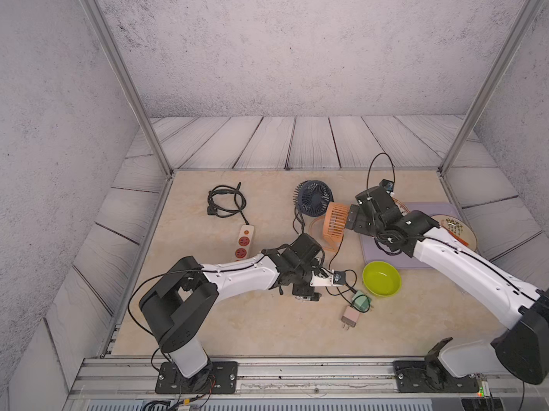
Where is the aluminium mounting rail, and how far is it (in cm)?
(359, 378), 75.8 cm
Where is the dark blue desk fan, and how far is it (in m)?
(312, 198), 1.019 m
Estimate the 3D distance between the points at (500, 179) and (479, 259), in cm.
61.2
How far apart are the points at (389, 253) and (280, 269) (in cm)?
24.1
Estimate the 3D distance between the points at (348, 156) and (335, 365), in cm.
76.5
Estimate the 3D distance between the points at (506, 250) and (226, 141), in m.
1.043
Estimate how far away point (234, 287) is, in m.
0.522
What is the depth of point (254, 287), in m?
0.581
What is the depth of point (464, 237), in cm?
100.1
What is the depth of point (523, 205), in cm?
85.7
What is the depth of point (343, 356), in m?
0.785
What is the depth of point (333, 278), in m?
0.743
